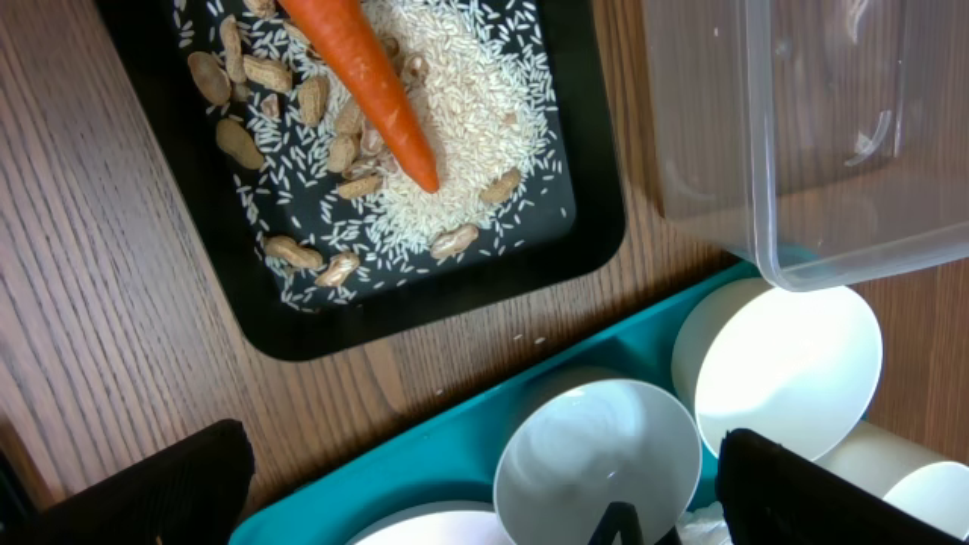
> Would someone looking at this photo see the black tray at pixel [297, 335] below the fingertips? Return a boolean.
False.
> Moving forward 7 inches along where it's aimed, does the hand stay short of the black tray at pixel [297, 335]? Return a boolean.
false
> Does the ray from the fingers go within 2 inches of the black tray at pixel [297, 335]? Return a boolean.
false
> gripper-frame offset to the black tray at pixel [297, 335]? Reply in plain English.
Go 3.7 inches left, 2.5 inches down and 5.3 inches forward.
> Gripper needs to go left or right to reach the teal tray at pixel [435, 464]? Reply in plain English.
Should be left.
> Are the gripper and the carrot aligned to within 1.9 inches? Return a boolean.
false
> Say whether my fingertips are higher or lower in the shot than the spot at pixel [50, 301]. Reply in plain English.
In the shot, the fingertips appear lower than the spot at pixel [50, 301].
